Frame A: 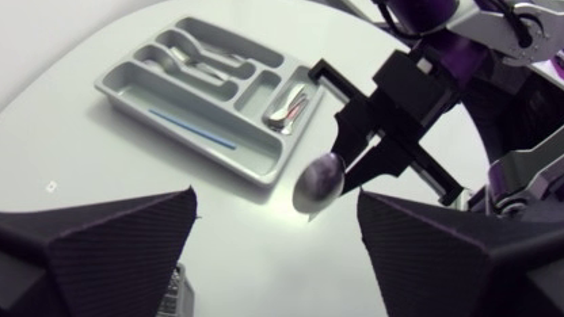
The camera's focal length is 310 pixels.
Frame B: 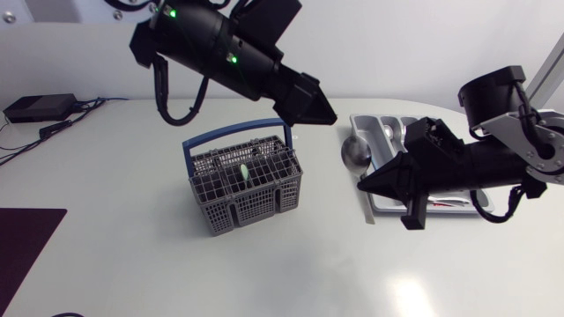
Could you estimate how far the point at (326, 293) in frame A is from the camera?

38.2 cm

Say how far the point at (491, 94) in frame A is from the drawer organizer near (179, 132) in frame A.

238.2 cm

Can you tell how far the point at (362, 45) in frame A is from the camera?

74.8 cm

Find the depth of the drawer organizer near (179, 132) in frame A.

43.7 cm

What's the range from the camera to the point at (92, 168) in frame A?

42.7 cm

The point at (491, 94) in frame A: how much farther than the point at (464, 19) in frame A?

177.5 cm

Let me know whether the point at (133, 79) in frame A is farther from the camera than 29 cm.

yes

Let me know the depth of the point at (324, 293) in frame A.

38.2 cm

